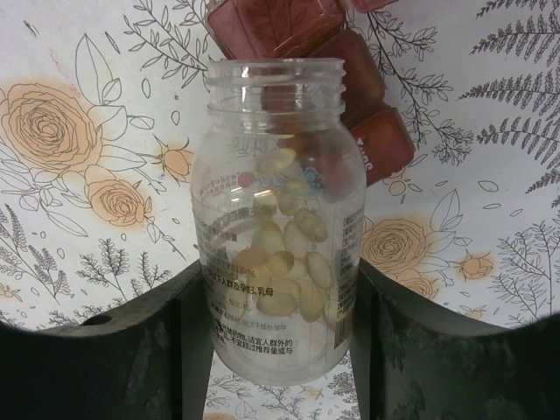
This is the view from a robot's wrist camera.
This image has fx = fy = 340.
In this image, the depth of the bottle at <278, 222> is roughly 3.3 inches.
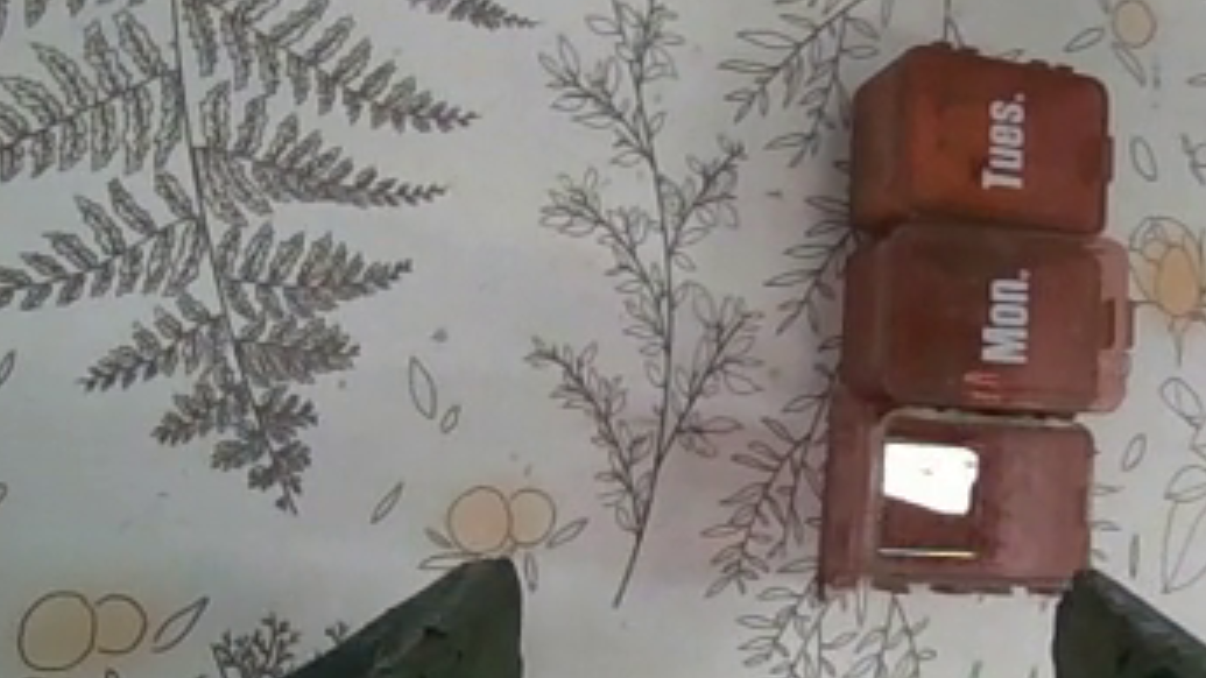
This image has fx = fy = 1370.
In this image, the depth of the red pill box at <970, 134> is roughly 8.5 inches.
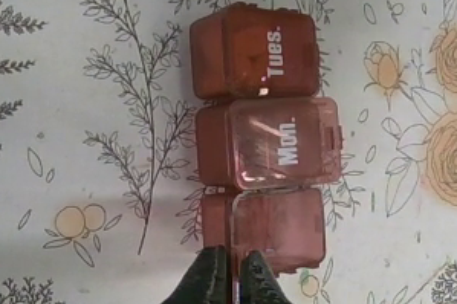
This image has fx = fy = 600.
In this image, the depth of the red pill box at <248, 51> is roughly 6.9 inches.
